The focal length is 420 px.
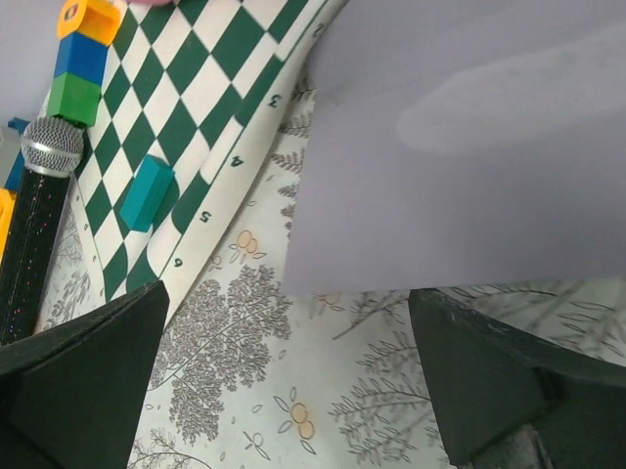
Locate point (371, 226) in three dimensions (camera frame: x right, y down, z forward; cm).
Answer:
(2.5, -0.4, 18.8)

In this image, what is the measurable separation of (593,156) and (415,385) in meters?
0.102

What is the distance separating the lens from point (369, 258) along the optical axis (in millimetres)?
186

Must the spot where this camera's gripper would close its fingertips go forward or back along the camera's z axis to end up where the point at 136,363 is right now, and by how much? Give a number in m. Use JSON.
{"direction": "back", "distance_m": 0.031}

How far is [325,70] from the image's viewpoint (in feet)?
0.704

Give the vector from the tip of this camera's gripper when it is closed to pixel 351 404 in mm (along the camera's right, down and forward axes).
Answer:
(27, 53, 32)

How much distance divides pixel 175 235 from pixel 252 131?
0.079m

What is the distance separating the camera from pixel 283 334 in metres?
0.209

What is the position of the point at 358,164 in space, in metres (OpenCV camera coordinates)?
(0.021, -0.032, 0.197)

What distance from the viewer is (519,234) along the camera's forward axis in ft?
0.500

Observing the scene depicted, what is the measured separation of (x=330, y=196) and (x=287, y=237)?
1.26 inches

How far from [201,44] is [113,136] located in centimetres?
12.3

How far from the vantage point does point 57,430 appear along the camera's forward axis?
3.10 inches

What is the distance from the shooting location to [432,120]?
0.587 feet

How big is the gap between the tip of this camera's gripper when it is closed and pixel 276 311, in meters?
0.068

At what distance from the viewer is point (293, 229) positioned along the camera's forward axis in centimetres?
21.4

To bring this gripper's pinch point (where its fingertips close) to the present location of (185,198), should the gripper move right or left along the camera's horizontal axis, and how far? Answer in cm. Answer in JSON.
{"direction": "left", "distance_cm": 6.5}

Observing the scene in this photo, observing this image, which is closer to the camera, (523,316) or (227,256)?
(523,316)

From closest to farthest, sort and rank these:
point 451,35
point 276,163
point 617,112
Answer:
point 617,112, point 451,35, point 276,163

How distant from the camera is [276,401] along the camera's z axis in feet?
0.675

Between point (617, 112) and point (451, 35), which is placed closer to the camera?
point (617, 112)

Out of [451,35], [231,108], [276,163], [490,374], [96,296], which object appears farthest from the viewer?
[96,296]

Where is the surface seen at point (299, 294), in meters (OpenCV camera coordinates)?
(-0.007, 0.029, 0.206)

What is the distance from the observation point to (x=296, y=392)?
199 millimetres

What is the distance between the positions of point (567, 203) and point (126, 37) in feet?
1.206

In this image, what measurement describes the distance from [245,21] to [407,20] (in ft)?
0.381

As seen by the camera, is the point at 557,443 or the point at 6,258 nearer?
the point at 557,443
